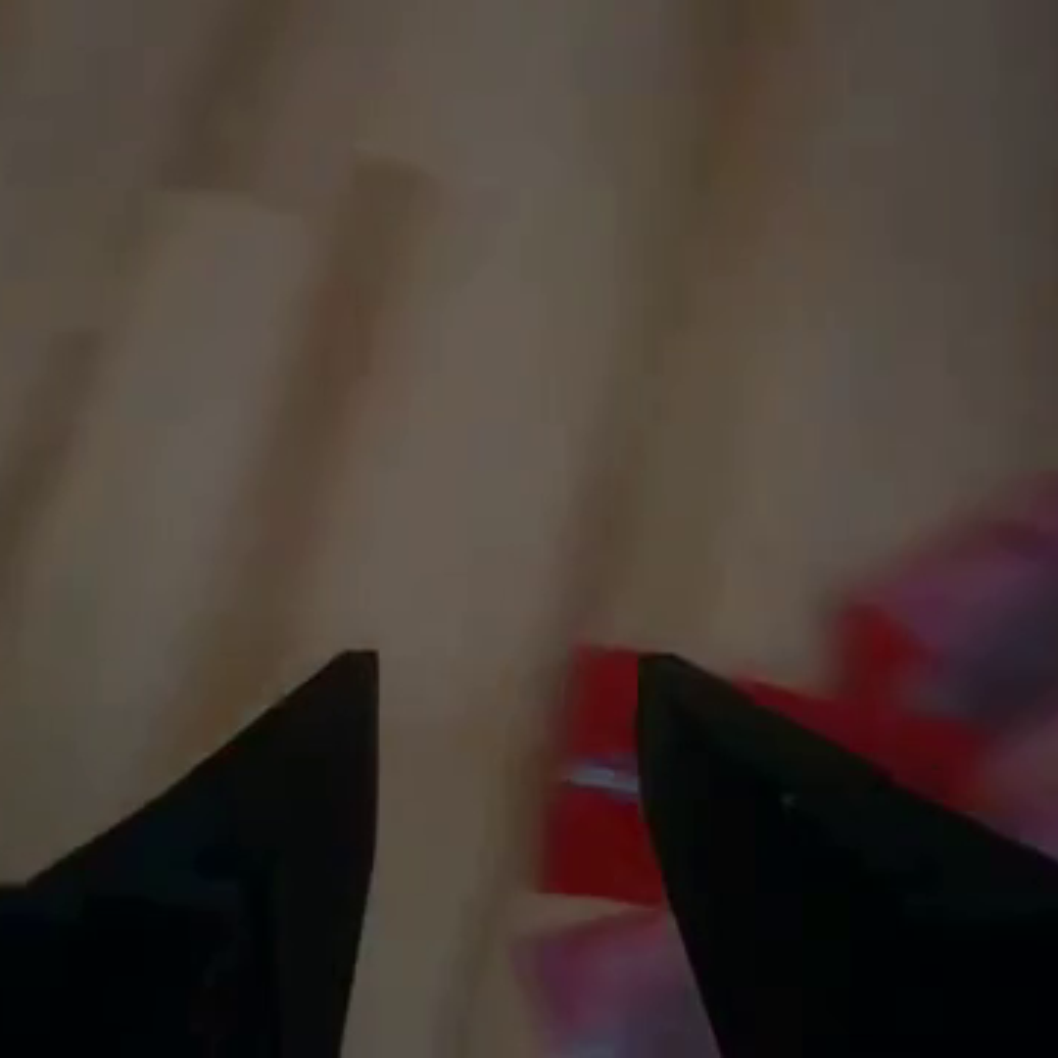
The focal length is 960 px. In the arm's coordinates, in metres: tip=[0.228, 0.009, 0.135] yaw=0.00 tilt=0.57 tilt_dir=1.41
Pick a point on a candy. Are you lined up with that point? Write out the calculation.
Candy: pixel (956, 677)
Where the gripper would land: (421, 728)
Offset right in the image ≈ 0.147 m
Offset up in the image ≈ 0.013 m
Image right, in the arm's axes = (cos(yaw), sin(yaw)) = (cos(0.00), sin(0.00)) = (1.000, 0.000)
Image up, in the arm's axes = (-sin(yaw), cos(yaw)) = (0.000, 1.000)
Move = offset right × image right + offset up × image up = 0.147 × (1.000, 0.000) + 0.013 × (0.000, 1.000) = (0.147, 0.013) m
Target = tip + move = (0.228, 0.009) + (0.147, 0.013) = (0.375, 0.022) m
Length of the move = √(0.147² + 0.013²) = 0.148 m
Lined up (within 0.02 m)? 0.148 ≥ 0.02, so no
